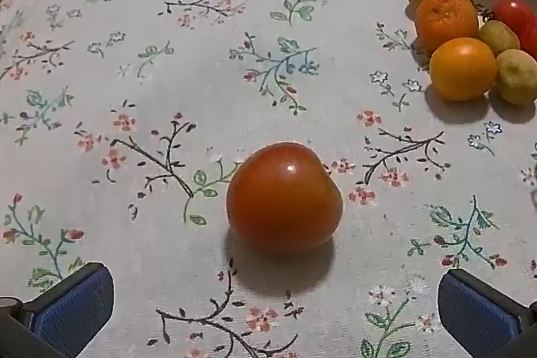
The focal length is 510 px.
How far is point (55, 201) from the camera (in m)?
0.212
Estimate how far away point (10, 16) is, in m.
0.340
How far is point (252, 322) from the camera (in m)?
0.183
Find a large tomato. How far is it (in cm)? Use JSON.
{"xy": [284, 197], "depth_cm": 17.7}
